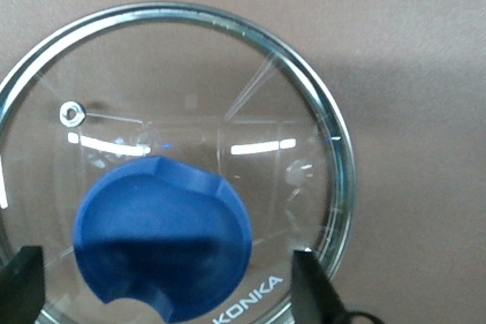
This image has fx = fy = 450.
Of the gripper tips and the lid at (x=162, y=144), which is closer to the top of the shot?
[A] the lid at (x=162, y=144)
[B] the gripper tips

A

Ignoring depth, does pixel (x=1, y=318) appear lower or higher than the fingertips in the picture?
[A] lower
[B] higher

A

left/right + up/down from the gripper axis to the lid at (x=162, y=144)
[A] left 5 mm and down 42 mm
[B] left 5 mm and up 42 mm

B

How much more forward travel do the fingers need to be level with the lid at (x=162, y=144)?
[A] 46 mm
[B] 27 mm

A

